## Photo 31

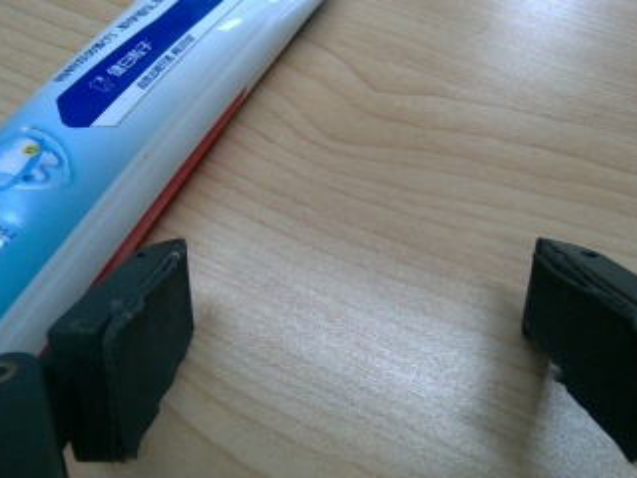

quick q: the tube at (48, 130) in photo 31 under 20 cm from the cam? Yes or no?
yes
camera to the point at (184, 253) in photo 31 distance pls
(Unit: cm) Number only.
8.7
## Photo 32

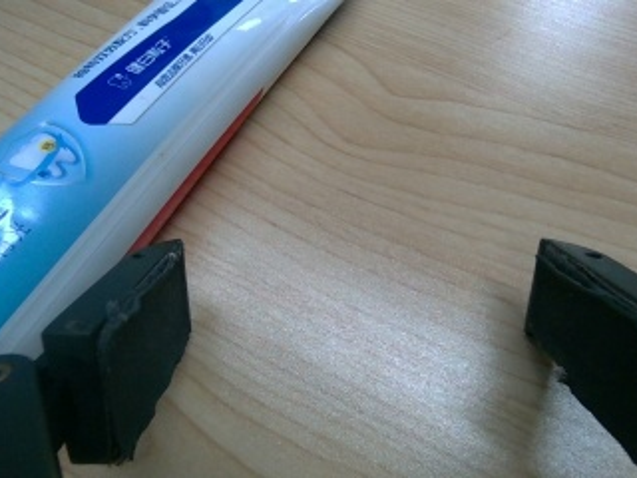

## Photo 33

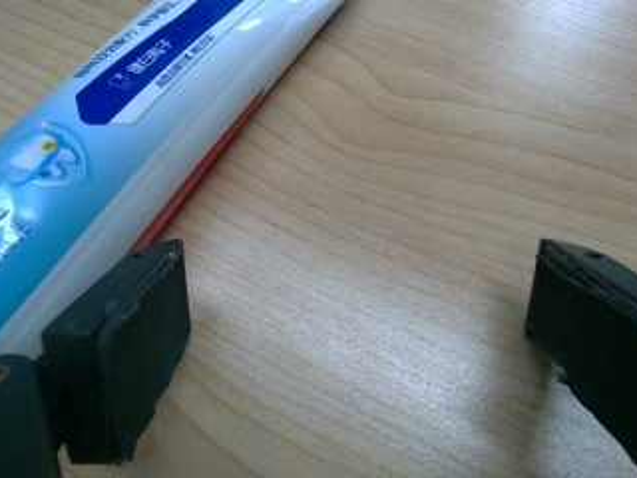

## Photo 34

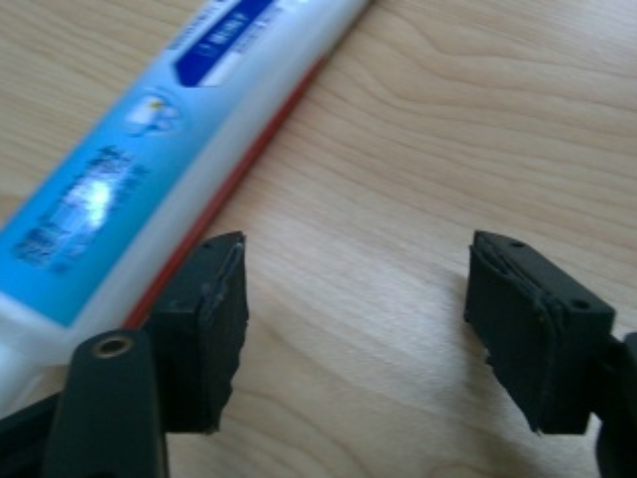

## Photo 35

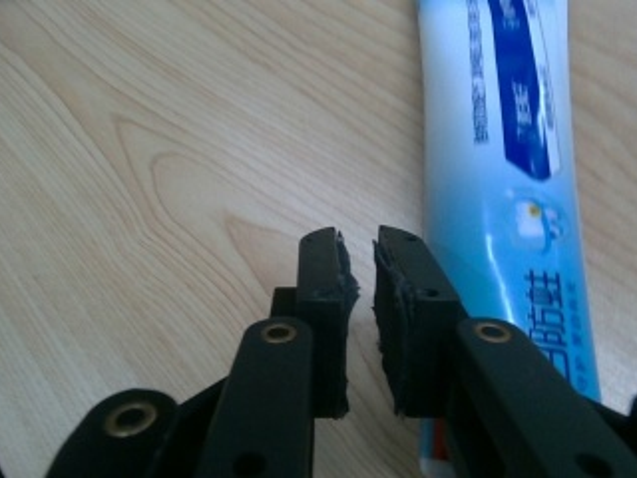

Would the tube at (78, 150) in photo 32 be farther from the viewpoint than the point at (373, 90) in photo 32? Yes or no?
no
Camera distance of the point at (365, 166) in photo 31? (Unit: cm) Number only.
12.8
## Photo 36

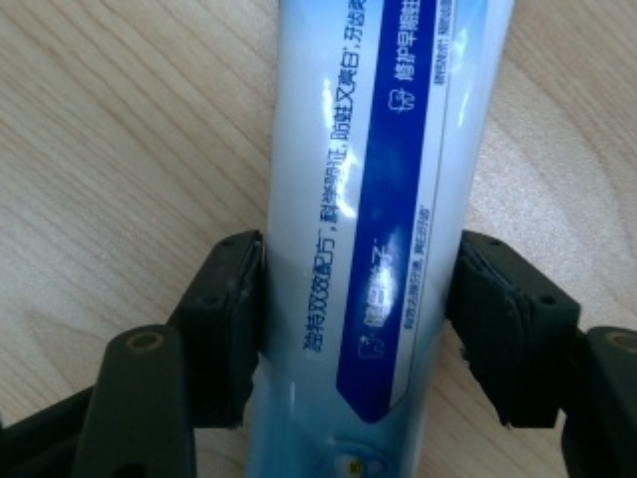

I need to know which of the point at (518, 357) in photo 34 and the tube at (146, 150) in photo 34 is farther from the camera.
tube at (146, 150) in photo 34
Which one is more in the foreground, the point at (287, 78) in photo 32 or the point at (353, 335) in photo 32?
point at (353, 335) in photo 32
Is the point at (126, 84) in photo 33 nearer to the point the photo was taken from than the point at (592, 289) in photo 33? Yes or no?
no
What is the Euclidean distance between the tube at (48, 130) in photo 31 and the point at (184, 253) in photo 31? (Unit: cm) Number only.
4.0
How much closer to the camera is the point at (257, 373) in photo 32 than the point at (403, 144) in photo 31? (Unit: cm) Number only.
3.1
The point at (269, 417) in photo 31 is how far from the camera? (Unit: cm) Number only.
9.6
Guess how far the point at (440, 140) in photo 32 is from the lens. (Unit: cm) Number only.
13.1
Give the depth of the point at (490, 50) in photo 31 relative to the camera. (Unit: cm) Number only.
15.1
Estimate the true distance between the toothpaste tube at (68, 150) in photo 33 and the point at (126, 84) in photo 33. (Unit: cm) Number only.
2.2
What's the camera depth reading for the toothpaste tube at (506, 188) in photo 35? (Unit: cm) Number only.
11.4
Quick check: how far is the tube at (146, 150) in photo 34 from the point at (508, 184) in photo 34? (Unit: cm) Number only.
10.0
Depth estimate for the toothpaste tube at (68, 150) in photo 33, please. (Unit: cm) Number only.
9.0
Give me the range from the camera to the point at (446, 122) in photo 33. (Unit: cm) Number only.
13.5
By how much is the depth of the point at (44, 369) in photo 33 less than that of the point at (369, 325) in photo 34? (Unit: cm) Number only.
5.4
